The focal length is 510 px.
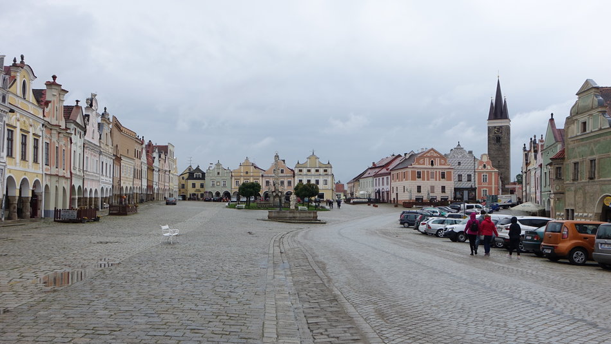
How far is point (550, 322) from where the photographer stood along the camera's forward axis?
26.6ft

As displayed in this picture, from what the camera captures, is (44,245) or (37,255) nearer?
(37,255)

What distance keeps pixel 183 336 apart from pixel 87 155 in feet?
169

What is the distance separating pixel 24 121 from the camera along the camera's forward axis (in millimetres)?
35979

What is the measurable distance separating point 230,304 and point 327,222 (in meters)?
42.8

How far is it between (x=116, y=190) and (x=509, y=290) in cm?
6802

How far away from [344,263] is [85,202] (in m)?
44.4

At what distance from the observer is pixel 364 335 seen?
7199mm

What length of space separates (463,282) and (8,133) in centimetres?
3246

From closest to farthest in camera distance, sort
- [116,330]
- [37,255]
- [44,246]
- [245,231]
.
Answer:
1. [116,330]
2. [37,255]
3. [44,246]
4. [245,231]

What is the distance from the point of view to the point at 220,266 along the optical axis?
1429cm

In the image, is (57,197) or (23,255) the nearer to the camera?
(23,255)

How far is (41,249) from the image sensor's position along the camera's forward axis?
57.8 feet

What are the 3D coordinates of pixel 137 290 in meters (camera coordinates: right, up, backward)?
(-3.33, -2.34, -9.98)

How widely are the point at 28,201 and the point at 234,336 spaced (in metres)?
35.6

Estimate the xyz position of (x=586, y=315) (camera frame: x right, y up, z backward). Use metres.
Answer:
(4.87, -2.48, -8.73)

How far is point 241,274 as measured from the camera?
42.0 feet

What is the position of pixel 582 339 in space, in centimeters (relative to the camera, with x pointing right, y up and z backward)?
(388, -234, -705)

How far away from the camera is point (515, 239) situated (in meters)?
21.1

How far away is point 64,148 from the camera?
44777 millimetres

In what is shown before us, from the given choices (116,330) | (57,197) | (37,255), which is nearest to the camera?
(116,330)

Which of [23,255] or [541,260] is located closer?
[23,255]

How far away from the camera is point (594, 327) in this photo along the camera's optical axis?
25.5 feet
